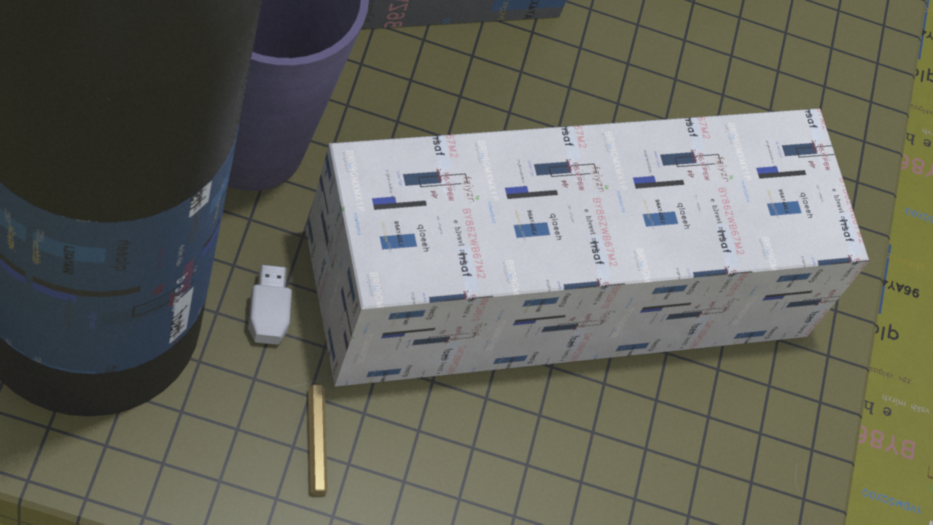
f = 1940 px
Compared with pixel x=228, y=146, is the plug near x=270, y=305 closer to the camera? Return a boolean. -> False
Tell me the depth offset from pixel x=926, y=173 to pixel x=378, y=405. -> -980 millimetres.
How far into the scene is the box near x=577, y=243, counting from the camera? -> 736 millimetres.
